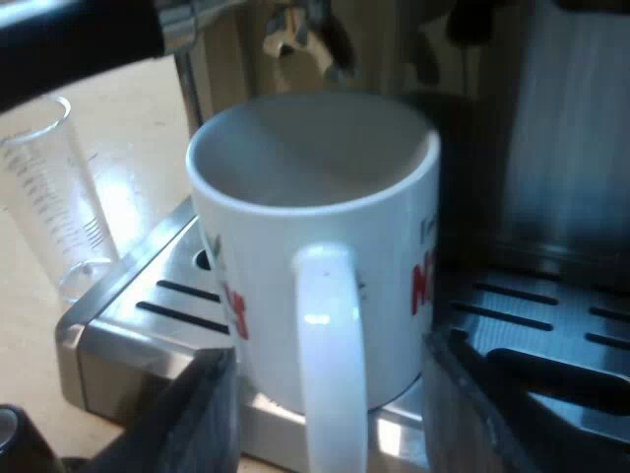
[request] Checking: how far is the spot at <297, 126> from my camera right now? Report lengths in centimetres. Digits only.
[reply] 22.7
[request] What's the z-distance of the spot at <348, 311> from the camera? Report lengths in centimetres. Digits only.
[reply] 15.3
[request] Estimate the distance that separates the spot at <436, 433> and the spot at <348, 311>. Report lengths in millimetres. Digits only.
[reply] 48
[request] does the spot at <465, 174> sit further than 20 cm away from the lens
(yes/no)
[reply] Yes
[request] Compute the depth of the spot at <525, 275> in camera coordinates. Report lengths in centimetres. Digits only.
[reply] 27.4
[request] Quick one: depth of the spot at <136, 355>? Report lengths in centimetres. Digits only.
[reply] 26.0
